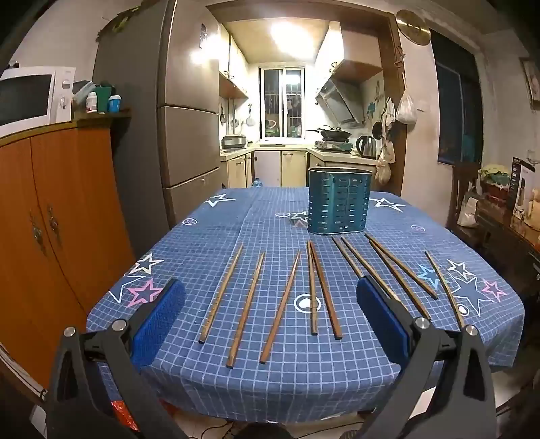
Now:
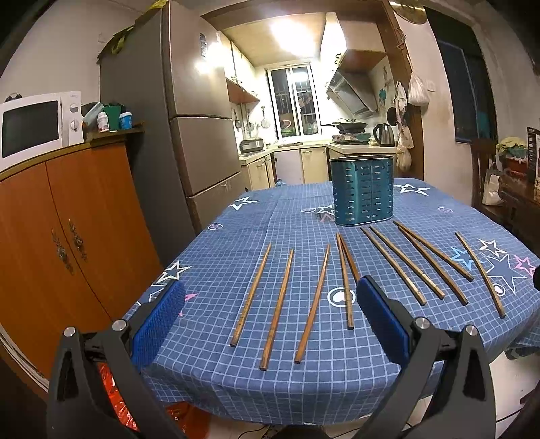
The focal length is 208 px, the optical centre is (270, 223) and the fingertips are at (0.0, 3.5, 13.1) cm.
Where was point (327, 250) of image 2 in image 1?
[297, 257]
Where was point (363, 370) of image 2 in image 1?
[325, 374]
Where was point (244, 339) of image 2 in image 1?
[212, 336]
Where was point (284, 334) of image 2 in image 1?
[251, 335]
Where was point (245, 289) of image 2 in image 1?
[214, 287]
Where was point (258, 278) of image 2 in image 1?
[228, 278]
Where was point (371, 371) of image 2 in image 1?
[332, 376]
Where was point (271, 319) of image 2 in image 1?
[238, 319]
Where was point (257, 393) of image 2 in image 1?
[224, 389]
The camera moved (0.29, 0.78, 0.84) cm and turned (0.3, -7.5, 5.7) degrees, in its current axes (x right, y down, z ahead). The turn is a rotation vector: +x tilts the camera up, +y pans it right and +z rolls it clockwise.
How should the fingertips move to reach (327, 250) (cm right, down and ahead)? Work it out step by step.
In image 1: (297, 257)
Lens distortion: small
With the camera's turn undone = (297, 257) rotated by (-0.3, 7.5, -5.7) degrees = (329, 255)
Parallax in y = 255 − 250 = 5 px, too small to triangulate
Depth ≈ 34.8 cm
Right of the camera ≈ 9.7 cm
Down from the camera ≈ 4.7 cm
From the fingertips = (right, down, depth) − fingertips = (9.7, 4.7, 34.8) − (0.0, 3.5, 13.1) = (9.7, 1.2, 21.7) cm
Between the fingers? no
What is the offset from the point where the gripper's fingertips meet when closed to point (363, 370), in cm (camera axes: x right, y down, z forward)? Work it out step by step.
In image 1: (325, 374)
Lens distortion: too large to triangulate
Depth ≈ 14.2 cm
Right of the camera ≈ 8.6 cm
Down from the camera ≈ 13.6 cm
From the fingertips = (right, down, depth) − fingertips = (8.6, 13.6, 14.2) − (0.0, 3.5, 13.1) = (8.6, 10.1, 1.1) cm
Between the fingers? no
